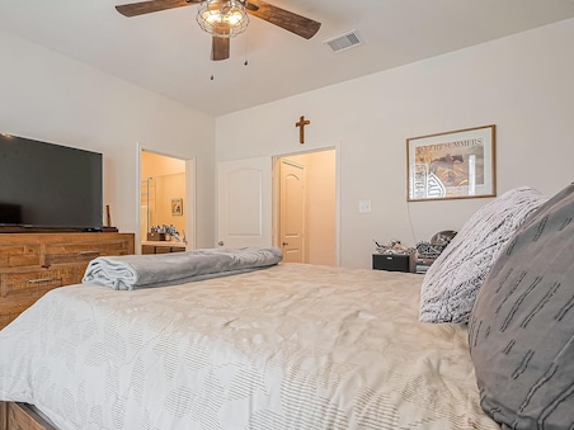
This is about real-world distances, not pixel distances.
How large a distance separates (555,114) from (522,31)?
0.73 m

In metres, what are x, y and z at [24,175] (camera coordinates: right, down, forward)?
(-2.07, -0.31, 2.41)

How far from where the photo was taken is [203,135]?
4.51 meters

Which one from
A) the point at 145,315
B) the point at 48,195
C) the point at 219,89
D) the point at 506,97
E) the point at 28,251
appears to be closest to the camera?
the point at 145,315

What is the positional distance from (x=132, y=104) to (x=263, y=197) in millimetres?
1843

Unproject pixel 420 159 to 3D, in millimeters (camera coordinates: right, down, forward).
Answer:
(1228, -518, 3332)

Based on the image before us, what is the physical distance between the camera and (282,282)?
149 centimetres

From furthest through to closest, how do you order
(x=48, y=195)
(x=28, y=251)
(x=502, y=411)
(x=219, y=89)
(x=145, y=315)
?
(x=219, y=89) → (x=48, y=195) → (x=28, y=251) → (x=145, y=315) → (x=502, y=411)

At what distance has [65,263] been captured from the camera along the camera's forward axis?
7.78 ft

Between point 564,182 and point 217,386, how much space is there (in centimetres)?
320

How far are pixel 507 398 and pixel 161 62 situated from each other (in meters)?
3.48

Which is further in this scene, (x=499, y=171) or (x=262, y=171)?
(x=262, y=171)

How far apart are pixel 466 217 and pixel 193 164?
3.15 m

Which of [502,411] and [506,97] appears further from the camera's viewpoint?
[506,97]

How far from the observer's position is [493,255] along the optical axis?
87 centimetres

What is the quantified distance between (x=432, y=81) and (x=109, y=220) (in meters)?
3.39

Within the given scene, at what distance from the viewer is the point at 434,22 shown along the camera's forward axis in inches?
109

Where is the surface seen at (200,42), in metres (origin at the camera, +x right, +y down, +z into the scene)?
(-0.76, -1.47, 2.83)

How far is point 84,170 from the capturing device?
9.33 ft

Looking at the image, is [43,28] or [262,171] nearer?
[43,28]

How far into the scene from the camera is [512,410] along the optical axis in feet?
1.55

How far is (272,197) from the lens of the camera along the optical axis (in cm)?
420

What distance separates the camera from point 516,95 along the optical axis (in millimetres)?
3001
